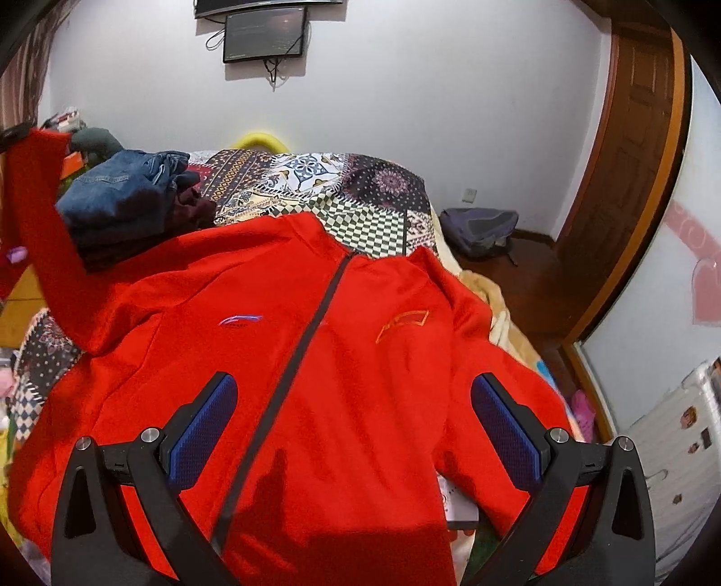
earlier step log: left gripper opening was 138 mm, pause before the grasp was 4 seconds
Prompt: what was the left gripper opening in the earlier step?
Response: 138 mm

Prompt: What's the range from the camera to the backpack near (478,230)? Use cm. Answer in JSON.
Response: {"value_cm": 136.3}

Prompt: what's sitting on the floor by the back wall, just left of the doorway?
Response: a dark grey backpack

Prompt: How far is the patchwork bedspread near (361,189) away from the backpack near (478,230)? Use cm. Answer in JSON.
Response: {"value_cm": 97.7}

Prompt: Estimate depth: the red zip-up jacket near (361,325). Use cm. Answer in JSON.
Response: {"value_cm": 32.1}

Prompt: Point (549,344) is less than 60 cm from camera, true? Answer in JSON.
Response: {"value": false}

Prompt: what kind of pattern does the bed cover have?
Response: it's a patchwork of different prints, including a checkered section and some floral medallion designs.

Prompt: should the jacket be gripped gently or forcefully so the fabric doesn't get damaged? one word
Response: gently

